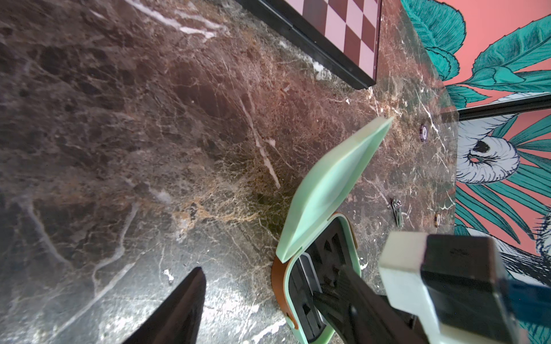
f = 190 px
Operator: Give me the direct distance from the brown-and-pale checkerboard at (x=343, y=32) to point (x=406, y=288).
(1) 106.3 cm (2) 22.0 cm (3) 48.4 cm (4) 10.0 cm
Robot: 2
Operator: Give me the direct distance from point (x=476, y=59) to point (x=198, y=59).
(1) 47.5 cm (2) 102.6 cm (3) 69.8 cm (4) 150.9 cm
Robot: 3
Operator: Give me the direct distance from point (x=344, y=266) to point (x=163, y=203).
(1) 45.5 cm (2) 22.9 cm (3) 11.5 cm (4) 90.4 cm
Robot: 3
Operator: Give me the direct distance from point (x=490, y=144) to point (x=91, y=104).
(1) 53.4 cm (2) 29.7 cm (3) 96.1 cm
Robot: 3
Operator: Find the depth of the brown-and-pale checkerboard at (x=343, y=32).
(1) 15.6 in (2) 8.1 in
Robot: 2
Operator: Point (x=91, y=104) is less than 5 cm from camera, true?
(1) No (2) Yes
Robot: 1
